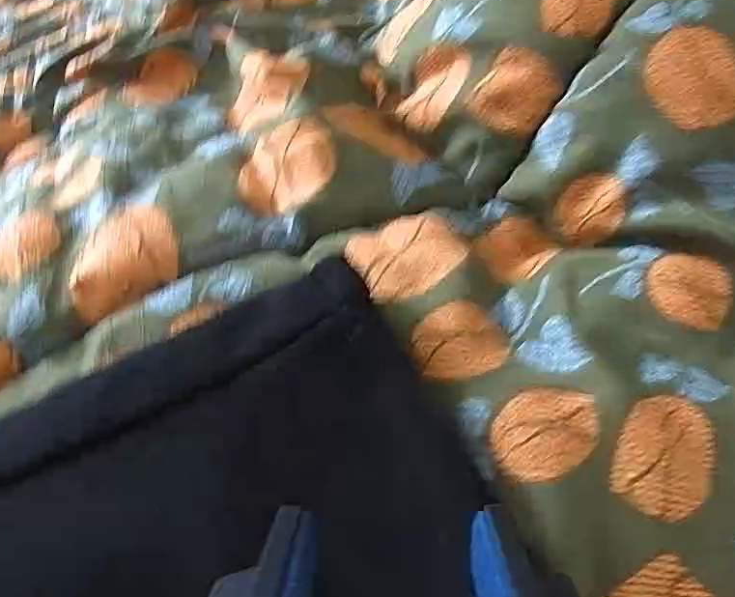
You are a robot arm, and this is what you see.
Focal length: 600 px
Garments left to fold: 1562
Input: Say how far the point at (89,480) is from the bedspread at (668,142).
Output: The distance separating the point at (89,480) and the bedspread at (668,142) is roughly 207 mm.
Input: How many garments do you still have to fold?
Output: I still have 1562 garments left to fold.
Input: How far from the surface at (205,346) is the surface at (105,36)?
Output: The distance separating the surface at (105,36) and the surface at (205,346) is roughly 305 mm.
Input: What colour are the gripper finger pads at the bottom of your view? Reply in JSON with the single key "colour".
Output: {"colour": "blue"}
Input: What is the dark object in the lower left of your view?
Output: It is a piece of black fabric with a hemmed edge, possibly a garment.
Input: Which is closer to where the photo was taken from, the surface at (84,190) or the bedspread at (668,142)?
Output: The nearer to the camera, of the surface at (84,190) and the bedspread at (668,142), is the bedspread at (668,142).
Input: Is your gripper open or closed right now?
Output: Your question is about my gripper, and it is open, with a gap between its two fingers.
